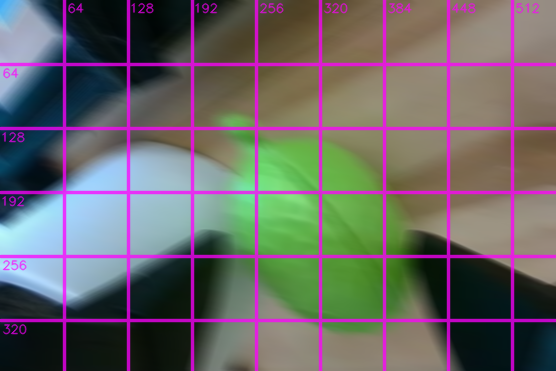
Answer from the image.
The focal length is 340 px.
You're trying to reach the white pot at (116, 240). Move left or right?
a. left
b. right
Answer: a.
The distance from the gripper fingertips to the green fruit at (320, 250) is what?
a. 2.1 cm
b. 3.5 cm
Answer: a.
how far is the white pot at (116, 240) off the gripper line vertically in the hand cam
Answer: Up: 0.8 cm.
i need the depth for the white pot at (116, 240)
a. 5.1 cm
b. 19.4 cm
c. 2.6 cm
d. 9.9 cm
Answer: d.
